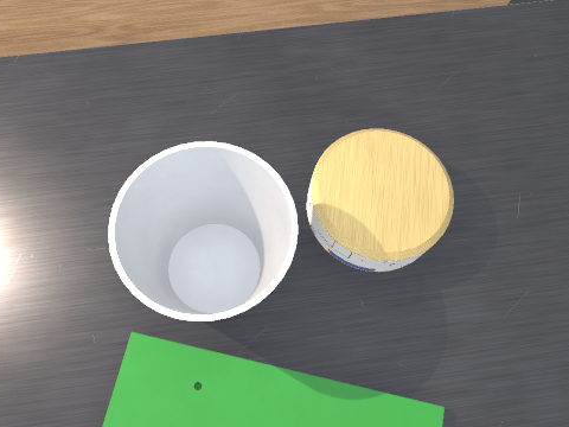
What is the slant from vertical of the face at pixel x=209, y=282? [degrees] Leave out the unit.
90
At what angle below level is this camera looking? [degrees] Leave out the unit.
70
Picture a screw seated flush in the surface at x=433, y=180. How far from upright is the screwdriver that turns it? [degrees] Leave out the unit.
0
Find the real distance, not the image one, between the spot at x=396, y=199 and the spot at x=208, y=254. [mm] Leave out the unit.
118
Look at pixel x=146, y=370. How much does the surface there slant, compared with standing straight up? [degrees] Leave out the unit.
90
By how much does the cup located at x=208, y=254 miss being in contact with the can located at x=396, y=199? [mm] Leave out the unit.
29
